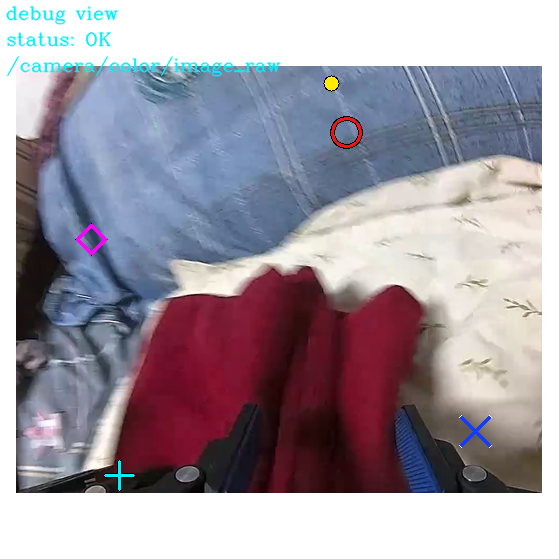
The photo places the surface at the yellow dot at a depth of 285 millimetres.
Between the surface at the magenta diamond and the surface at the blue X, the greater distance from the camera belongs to the surface at the magenta diamond.
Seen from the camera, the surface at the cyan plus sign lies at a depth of 189 millimetres.
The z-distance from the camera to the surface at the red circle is 298 millimetres.
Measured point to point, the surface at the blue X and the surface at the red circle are 284 millimetres apart.
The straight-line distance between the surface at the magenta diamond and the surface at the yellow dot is 502 millimetres.
